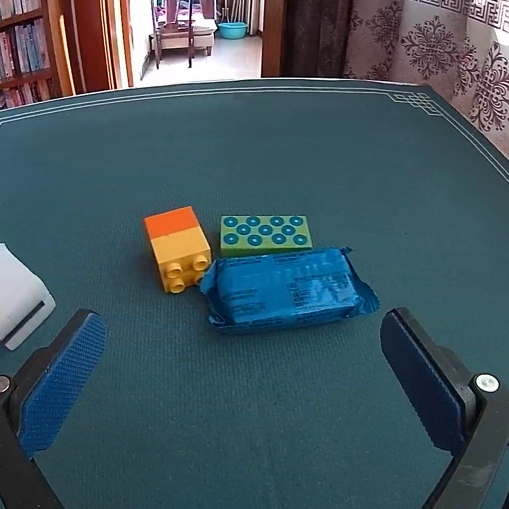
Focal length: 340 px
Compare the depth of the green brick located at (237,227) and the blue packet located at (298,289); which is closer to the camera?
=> blue packet
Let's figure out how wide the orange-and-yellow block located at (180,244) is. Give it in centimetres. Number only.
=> 3.2
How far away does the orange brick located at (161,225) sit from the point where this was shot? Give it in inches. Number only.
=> 8.0
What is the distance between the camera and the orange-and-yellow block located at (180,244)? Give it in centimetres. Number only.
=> 19.4
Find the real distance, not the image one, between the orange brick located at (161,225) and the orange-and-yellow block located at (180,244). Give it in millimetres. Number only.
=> 20
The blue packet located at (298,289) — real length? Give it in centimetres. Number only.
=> 9.5
